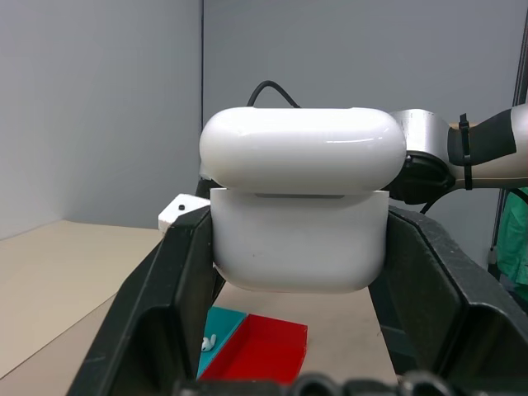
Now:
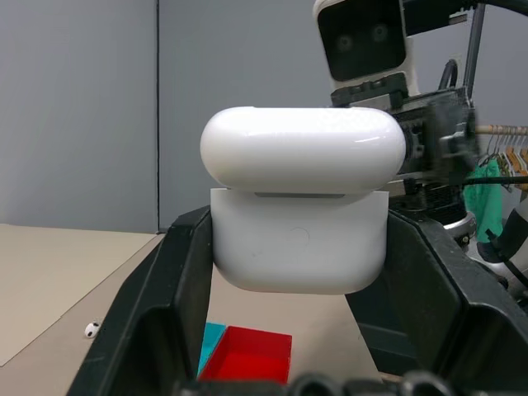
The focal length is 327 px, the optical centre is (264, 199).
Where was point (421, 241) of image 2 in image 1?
on the gripper
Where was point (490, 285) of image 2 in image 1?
on the gripper
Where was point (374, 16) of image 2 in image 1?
out of view
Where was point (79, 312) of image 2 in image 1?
hidden
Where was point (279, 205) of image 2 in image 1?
moved
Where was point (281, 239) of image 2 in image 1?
moved
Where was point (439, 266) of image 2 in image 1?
on the gripper
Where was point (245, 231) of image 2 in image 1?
moved
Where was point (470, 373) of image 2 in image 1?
on the gripper
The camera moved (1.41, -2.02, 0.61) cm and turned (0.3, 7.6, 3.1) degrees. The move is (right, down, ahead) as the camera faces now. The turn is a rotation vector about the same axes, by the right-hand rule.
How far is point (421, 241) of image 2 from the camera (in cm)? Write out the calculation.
Match in image 1: it moves with the camera, so can't triangulate
Depth ≈ 7.3 cm
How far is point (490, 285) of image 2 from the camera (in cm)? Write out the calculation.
Match in image 1: it moves with the camera, so can't triangulate
Depth ≈ 6.1 cm
